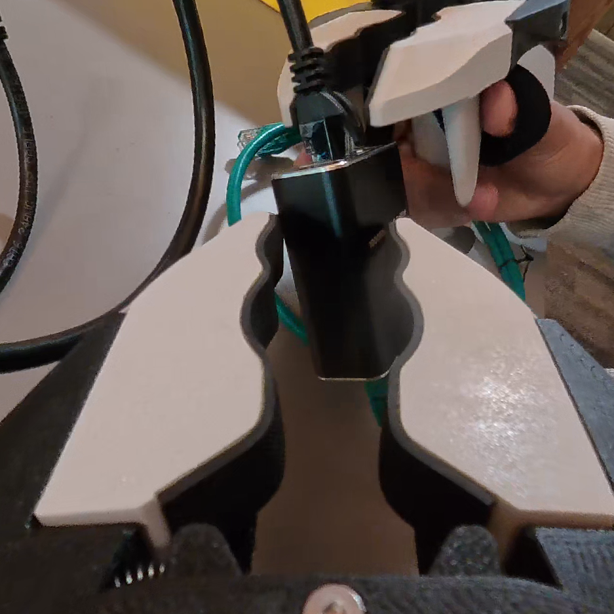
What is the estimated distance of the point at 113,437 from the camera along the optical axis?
0.076m

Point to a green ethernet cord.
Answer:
[251,154]

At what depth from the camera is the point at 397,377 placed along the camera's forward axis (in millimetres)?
84

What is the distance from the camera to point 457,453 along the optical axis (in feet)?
0.231

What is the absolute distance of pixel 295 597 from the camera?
55mm

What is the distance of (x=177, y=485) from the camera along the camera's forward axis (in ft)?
0.228

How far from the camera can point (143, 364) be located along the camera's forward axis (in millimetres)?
87

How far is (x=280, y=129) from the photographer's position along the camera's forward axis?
25.7 centimetres

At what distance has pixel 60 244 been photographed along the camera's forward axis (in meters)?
0.206

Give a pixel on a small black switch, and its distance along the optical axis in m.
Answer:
[343,297], 0.135 m

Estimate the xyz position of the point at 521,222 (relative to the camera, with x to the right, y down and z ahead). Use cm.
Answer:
(12.0, -4.9, 28.0)

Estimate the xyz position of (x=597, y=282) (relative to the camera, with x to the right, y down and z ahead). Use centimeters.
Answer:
(101.2, -9.6, 175.6)

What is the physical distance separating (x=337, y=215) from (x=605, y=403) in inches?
2.81
